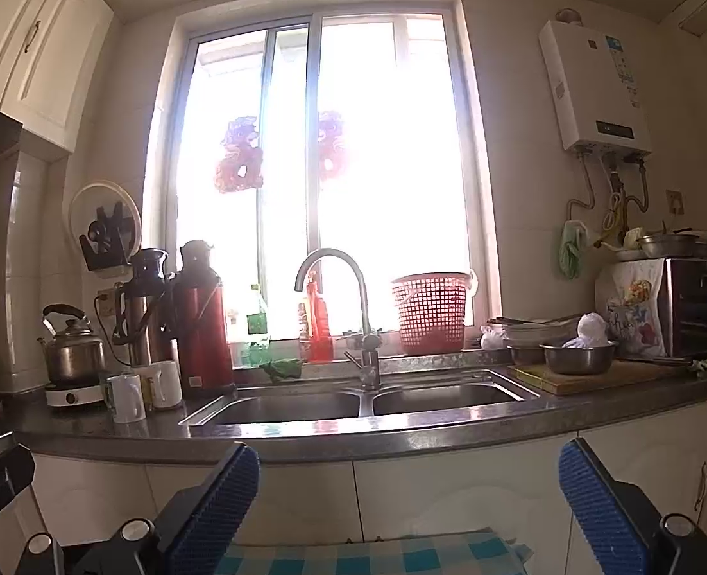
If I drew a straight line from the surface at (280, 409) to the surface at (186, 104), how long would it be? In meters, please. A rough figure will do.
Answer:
1.21 meters.
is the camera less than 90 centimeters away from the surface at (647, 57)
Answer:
No.
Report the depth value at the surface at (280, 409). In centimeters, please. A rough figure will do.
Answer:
95 centimeters.
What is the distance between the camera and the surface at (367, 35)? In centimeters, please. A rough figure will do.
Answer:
138 centimeters.
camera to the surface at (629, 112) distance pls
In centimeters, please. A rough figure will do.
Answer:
103 centimeters.
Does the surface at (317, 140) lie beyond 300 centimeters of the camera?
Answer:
No.
